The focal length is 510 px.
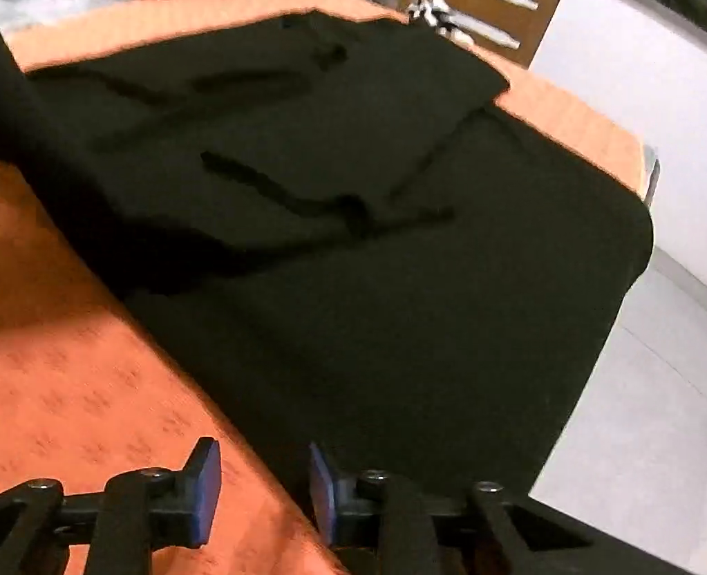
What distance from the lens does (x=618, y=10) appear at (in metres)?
1.422

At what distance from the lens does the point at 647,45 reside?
56.30 inches

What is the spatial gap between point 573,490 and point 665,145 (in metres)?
1.215

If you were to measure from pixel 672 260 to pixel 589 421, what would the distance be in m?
0.873

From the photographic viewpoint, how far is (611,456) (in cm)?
121.1

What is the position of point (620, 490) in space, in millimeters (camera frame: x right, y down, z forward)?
(705, 491, 1142)

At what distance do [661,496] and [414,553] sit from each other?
1459mm

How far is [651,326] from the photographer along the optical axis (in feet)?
5.346

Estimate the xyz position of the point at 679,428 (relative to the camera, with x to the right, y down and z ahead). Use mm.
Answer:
(1018, 394, 1330)

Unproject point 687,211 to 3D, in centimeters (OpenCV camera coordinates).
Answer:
(123.6, -29.5, 161.6)

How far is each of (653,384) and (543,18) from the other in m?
1.096

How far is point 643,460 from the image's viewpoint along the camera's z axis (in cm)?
122.3

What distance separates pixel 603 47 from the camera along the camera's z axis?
1.538 meters

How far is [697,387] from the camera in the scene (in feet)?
4.832

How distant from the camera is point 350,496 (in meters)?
0.094

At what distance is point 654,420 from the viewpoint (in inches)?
52.38

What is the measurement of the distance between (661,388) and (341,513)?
1.684m
